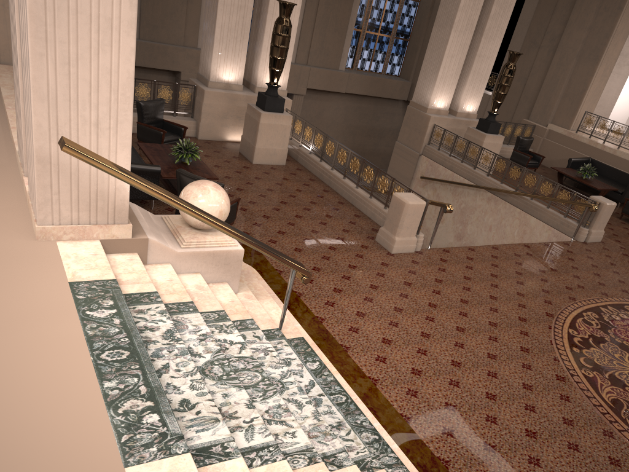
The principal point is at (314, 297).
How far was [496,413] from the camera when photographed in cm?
528

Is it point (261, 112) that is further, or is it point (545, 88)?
point (545, 88)

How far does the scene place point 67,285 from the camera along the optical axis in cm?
389

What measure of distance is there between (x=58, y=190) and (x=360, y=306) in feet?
11.7

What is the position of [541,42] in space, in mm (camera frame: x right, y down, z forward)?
(6794, -7642, 16199)

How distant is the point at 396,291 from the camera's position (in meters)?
7.06

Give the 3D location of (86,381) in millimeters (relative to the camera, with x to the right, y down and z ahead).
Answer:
(-1308, 481, 3110)

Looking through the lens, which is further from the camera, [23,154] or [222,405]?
[23,154]

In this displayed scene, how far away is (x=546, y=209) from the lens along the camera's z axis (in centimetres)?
1106

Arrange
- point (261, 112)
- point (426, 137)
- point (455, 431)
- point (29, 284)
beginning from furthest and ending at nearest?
point (426, 137) → point (261, 112) → point (455, 431) → point (29, 284)

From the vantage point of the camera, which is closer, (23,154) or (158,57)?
(23,154)

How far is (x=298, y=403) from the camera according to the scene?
411cm

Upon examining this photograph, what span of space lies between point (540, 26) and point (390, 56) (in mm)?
6105

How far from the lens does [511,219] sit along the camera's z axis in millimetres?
11737

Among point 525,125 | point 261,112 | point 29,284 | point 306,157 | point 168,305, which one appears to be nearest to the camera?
point 29,284

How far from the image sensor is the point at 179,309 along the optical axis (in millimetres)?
4398

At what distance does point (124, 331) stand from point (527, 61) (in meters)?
17.0

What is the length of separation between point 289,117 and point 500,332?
5.88 m

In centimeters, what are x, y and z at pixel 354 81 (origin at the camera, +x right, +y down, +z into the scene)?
(146, -784, 1959)

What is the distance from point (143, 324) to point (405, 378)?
2.72m

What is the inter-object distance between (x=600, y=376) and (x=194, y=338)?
15.8 feet

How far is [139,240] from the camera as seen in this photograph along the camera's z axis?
4740 mm

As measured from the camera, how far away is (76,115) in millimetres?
3998
